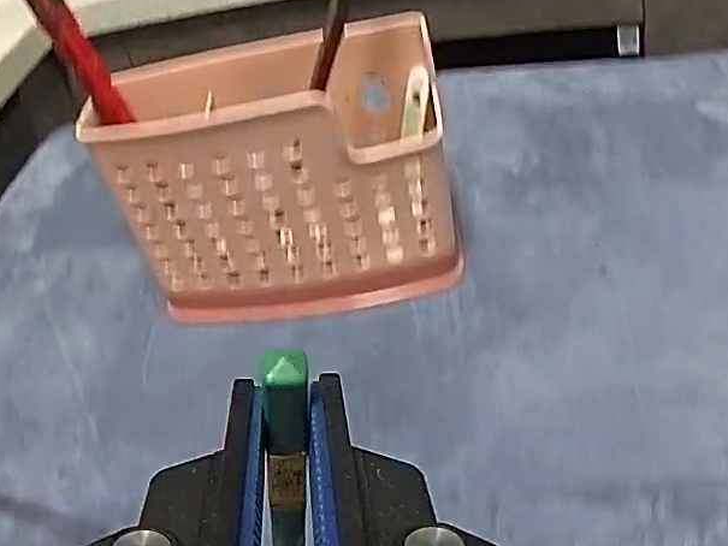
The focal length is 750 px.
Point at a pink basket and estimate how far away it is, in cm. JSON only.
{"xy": [267, 196], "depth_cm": 39.4}
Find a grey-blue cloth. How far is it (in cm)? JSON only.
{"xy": [688, 369], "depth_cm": 34.2}
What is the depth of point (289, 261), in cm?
42.4
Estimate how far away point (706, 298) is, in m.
0.371
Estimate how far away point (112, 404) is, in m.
0.430
